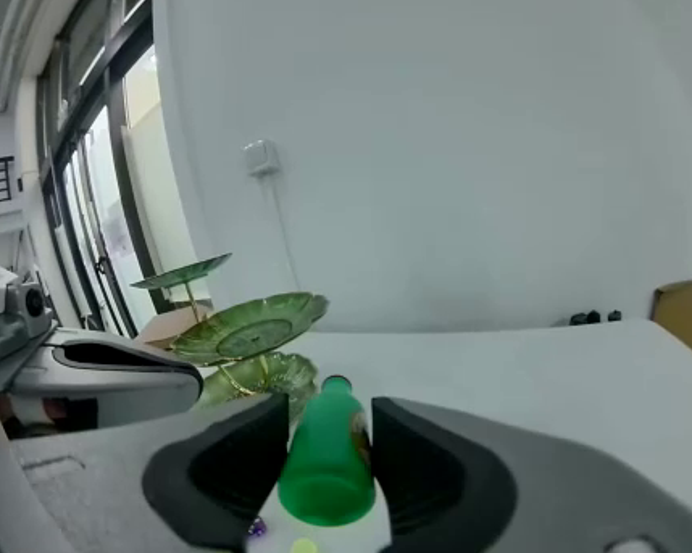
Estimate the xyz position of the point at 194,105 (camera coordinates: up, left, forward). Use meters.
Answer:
(0.597, 0.508, 0.636)

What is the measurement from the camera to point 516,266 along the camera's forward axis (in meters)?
0.54

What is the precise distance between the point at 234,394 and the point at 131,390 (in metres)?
0.37

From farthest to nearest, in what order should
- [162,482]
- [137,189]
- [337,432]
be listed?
1. [137,189]
2. [337,432]
3. [162,482]

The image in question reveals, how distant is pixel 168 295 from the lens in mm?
1467

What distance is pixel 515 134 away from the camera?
460mm

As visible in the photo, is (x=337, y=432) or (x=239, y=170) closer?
(x=337, y=432)

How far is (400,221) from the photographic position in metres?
0.59

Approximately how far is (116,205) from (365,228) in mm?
2009

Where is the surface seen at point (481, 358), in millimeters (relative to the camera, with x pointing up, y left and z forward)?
(-144, -242, 394)

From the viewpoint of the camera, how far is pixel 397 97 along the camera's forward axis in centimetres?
50.4

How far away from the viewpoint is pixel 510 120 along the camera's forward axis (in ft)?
1.49

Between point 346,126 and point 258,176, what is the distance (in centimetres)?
29.1

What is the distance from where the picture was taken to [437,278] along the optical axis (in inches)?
23.90

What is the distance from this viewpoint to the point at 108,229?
149.9 centimetres

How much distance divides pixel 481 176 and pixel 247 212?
25.73 inches

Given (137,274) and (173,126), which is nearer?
(173,126)

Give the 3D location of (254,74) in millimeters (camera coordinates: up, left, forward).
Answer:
(600, 257, 561)

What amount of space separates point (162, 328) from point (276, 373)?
0.64 metres

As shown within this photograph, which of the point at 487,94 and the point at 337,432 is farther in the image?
the point at 487,94

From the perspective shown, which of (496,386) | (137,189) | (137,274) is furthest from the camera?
(137,274)

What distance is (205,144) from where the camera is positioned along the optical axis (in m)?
0.67

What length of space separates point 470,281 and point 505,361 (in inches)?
10.22
